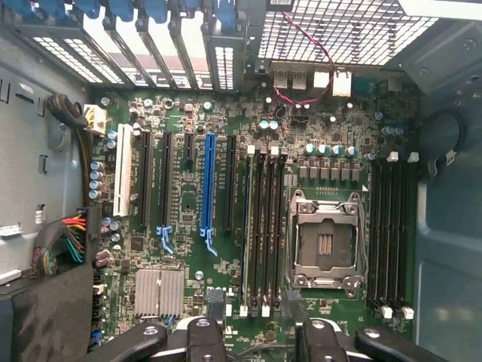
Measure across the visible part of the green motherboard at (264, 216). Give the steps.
Actual size ≈ 30.3 cm
Edges: (105, 224), (414, 209)
Apparent size = √((414 - 105)² + (224 - 209)²) = 309 px
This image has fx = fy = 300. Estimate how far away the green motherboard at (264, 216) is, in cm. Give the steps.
Distance = focal length · actual size / apparent size = 300 · 30.3 / 309 = 29.4 cm
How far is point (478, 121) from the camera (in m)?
0.227
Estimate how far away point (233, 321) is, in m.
0.288
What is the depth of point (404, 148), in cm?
29.5
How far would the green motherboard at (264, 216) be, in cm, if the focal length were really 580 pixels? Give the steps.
Distance = focal length · actual size / apparent size = 580 · 30.3 / 309 = 56.9 cm
